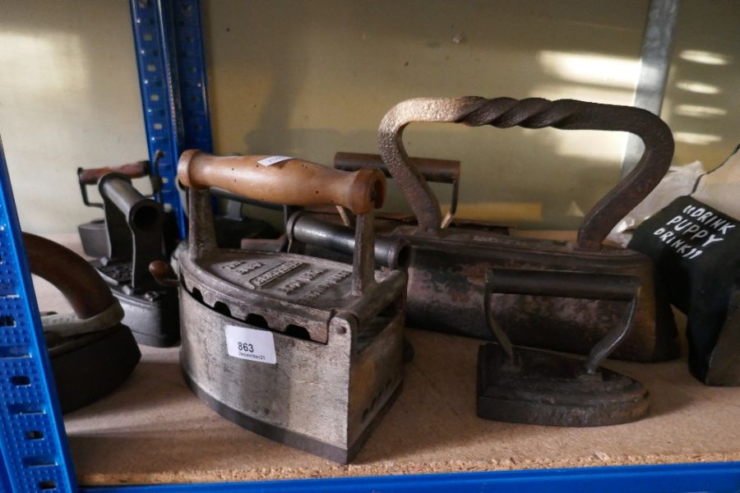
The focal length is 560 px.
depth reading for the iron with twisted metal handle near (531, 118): 41.1 cm.
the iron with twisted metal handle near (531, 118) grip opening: 11.5 cm.
